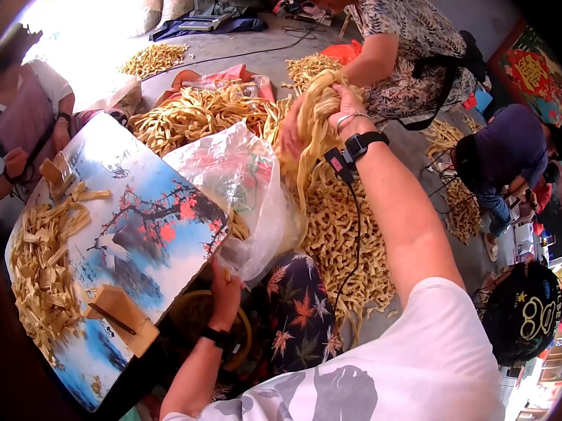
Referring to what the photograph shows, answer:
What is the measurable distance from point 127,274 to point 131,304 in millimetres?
57

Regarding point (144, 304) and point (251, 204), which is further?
point (251, 204)

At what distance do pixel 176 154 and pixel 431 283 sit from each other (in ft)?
2.121

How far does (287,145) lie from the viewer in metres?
0.533

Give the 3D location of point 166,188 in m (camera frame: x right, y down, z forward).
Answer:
(-0.221, -0.046, 0.377)

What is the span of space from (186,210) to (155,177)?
106mm

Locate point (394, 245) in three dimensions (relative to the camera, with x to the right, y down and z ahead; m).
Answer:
(0.154, 0.044, 0.263)

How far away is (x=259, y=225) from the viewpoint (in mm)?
490

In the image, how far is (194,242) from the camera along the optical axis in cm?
35.3

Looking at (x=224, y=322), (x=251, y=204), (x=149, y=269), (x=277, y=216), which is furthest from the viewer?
(x=251, y=204)

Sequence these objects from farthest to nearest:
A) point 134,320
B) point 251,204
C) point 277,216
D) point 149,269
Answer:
point 251,204 → point 277,216 → point 149,269 → point 134,320

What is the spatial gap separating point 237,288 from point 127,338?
9.74 inches

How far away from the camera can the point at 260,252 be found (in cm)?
48.1

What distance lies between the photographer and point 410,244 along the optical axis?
0.771ft

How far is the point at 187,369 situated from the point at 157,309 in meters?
0.122

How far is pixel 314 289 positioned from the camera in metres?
0.457

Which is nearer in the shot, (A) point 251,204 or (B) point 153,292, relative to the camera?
(B) point 153,292

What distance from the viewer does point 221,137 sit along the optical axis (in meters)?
0.595

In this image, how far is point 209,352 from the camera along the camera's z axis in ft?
1.030

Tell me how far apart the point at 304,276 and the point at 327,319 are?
0.114 m

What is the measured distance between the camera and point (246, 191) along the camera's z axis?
59.2 centimetres

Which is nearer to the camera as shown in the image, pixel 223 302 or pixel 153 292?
pixel 153 292

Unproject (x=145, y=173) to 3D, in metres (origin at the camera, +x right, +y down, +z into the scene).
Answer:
(-0.278, -0.083, 0.382)
